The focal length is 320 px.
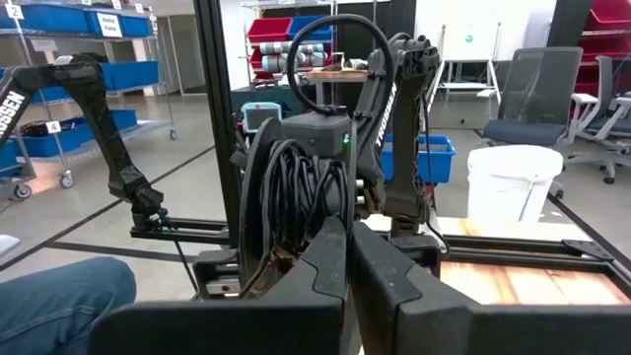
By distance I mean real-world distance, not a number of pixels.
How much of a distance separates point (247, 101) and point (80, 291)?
6.440 feet

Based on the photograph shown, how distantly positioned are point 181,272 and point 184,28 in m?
4.89

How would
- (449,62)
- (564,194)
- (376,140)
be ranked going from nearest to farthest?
(376,140)
(564,194)
(449,62)

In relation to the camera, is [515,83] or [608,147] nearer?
[515,83]

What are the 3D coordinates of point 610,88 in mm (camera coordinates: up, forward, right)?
(793, 2766, 2573)

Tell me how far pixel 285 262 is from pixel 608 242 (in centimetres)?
255.6

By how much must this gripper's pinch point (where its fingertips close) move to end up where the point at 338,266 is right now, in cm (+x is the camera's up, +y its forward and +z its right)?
(-0.1, -3.8, -0.6)

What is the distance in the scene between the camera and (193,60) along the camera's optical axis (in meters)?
5.57

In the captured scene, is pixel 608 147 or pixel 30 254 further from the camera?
pixel 608 147

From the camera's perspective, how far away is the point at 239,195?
0.67 meters

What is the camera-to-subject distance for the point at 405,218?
2.097 feet

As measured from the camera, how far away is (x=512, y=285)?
22.10 inches

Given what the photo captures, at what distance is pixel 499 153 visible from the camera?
1668mm

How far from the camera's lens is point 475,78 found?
182.58 inches

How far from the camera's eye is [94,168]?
11.447ft

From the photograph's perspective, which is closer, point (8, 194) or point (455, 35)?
point (8, 194)

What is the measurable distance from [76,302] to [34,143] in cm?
306.3

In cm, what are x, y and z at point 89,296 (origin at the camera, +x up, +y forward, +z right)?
(-22.5, 60.3, -43.6)

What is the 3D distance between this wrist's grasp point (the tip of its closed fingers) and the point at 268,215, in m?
0.03

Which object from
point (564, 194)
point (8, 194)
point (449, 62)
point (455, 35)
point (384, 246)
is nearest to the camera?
point (384, 246)

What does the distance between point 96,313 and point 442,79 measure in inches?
195.42

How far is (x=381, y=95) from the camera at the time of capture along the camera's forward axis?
41.4 cm

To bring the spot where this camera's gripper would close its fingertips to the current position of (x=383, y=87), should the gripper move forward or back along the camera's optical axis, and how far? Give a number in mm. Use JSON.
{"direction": "forward", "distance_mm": 308}

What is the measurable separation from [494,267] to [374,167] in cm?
42.0

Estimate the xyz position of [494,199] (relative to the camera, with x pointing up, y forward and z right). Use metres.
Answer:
(-0.107, 1.614, 0.903)

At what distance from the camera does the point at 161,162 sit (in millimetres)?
3516

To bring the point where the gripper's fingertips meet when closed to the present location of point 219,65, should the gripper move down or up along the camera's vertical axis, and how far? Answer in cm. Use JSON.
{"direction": "up", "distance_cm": 22.2}
